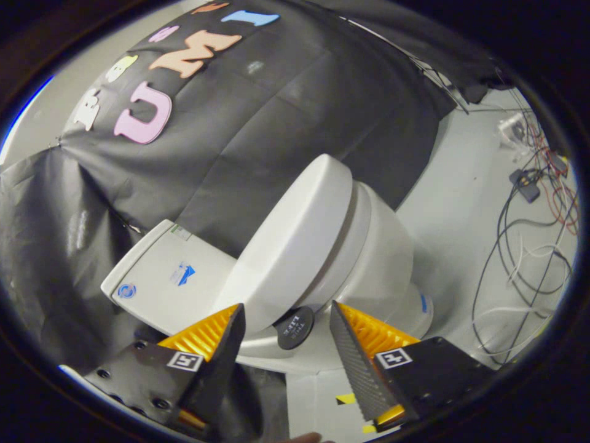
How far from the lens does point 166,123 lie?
0.587m

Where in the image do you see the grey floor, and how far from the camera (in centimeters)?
[458, 197], 44.4 centimeters

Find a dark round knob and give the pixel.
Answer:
(296, 327)

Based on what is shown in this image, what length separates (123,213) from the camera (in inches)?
28.12

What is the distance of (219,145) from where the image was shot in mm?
642

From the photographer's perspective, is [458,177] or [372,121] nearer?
[458,177]

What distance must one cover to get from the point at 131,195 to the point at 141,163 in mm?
178

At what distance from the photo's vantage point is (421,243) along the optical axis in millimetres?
506

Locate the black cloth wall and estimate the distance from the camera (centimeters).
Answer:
(286,123), 61.6 centimeters

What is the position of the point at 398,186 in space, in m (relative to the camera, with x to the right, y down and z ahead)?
(0.411, -0.162, 0.717)

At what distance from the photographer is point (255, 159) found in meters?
0.668

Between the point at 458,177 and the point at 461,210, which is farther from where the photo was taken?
the point at 458,177

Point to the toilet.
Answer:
(378, 258)

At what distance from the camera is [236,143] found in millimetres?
641

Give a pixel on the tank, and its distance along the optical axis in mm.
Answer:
(163, 283), 383 mm

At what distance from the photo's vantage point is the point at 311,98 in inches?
22.75

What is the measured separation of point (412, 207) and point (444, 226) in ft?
0.711

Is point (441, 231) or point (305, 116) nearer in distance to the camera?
point (441, 231)

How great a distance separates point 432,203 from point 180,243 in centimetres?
80.2

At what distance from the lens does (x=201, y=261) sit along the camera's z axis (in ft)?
1.643

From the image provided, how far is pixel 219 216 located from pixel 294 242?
0.672 m

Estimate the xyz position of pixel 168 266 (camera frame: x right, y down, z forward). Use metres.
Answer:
(-0.322, 0.127, 0.430)
